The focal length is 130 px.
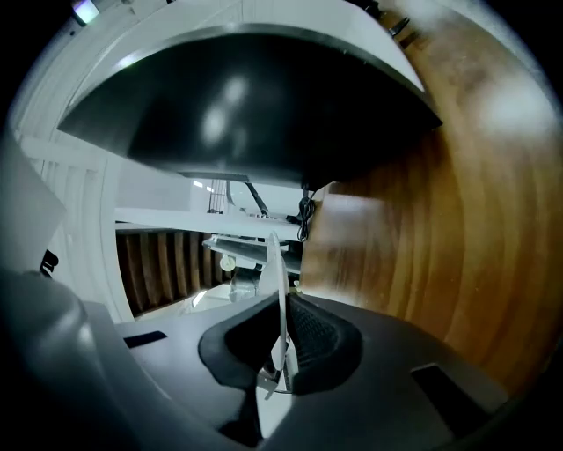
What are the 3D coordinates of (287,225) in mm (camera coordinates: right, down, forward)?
(52, -9, 1306)

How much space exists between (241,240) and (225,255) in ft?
0.687

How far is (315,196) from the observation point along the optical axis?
0.463 metres

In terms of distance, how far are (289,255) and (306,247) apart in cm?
117.8

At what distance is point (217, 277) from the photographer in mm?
3268

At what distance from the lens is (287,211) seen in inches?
66.46

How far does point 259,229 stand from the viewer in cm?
124.7

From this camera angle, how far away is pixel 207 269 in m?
2.933

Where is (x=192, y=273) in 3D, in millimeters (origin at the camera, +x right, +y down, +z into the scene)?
(-2068, 1075, 2654)

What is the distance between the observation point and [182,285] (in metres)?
2.403

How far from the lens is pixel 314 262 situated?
0.449 metres

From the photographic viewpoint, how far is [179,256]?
2.336 m

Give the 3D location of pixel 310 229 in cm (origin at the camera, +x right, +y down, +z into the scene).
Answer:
(10.7, 1.0, 50.0)

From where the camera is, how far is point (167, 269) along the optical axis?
208.1 centimetres
